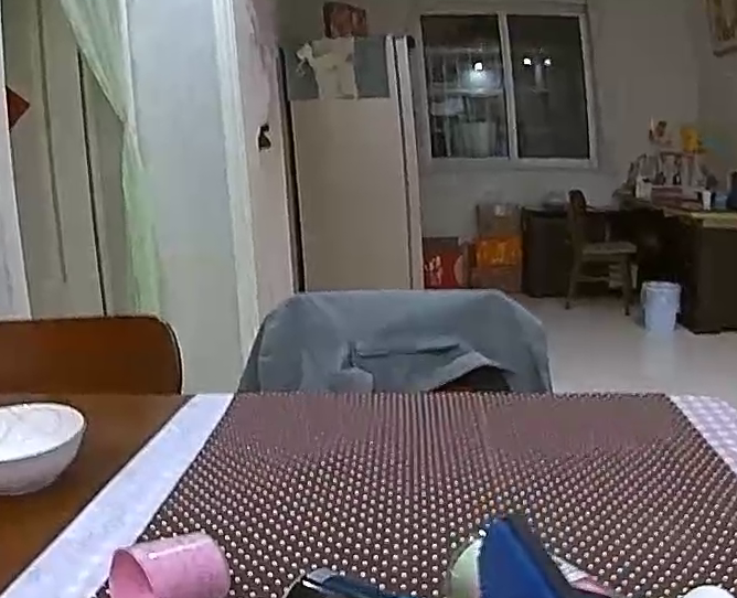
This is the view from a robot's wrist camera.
Which of these is closer to the viewer: the spot at pixel (555, 358) or the spot at pixel (467, 352)? Reply in plain English.
Measured from the camera, the closer of the spot at pixel (555, 358) and the spot at pixel (467, 352) is the spot at pixel (467, 352).
Which object, the spot at pixel (566, 175) or the spot at pixel (120, 225), has more distance to the camera? Reply in plain English.
Checking the spot at pixel (566, 175) against the spot at pixel (120, 225), the farther from the camera turns out to be the spot at pixel (566, 175).
Judge whether the spot at pixel (722, 107) lies more than 2m away from the camera. Answer yes or no.
yes
please estimate depth for the spot at pixel (721, 228)
Reply in plain English.
The distance from the camera to the spot at pixel (721, 228) is 3.73m.
what is distance of the spot at pixel (706, 278) to the camera
Reply in plain English.
The spot at pixel (706, 278) is at a depth of 3.79m.
Not the pixel distance, the real one: how far is the spot at pixel (706, 278) from the spot at pixel (120, 225)? Reply in plain English.
Between the spot at pixel (706, 278) and the spot at pixel (120, 225), the distance is 3.29m.
Between the spot at pixel (722, 107) and the spot at pixel (566, 175), what's the distance? Reply in plain English.
Going straight from the spot at pixel (722, 107) to the spot at pixel (566, 175) covers 1.39m.
Next, the distance between the spot at pixel (721, 228) and the spot at pixel (467, 352). Reply in plain English.
The 3D distance between the spot at pixel (721, 228) and the spot at pixel (467, 352) comes to 3.32m.
